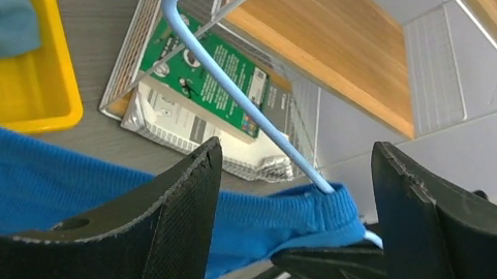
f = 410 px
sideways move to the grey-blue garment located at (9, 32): left by 30 cm
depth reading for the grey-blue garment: 41 cm
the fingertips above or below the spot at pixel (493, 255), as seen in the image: above
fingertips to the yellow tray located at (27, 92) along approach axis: 21 cm
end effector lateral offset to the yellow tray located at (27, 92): left by 30 cm
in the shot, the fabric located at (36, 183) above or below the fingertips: below
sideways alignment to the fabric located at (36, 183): left by 11 cm
